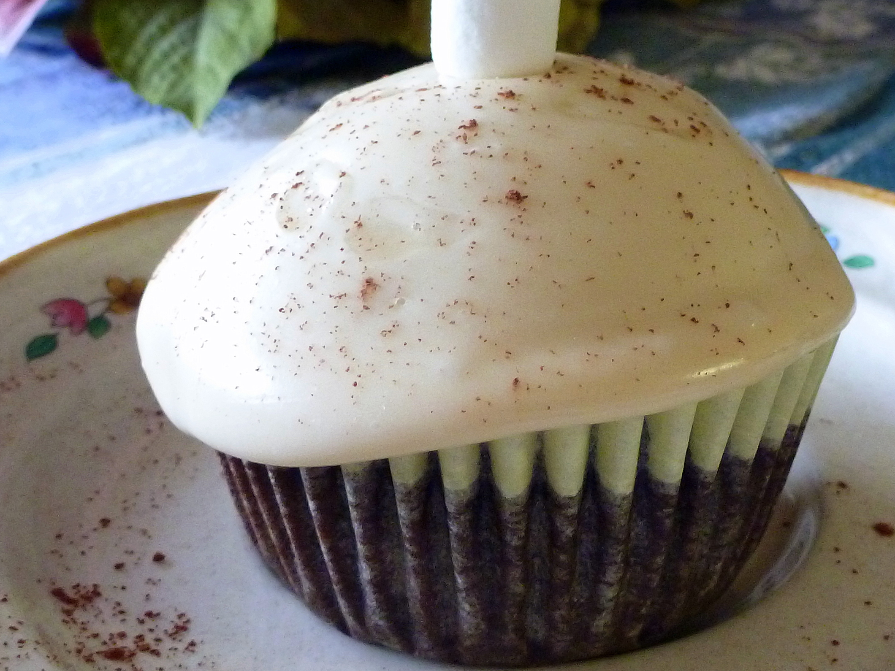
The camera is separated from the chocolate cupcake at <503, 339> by nineteen centimetres.
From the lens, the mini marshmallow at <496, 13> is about twenty-one centimetres away.
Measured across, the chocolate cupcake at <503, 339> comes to seven centimetres.
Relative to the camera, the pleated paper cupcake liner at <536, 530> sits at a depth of twenty-one centimetres.
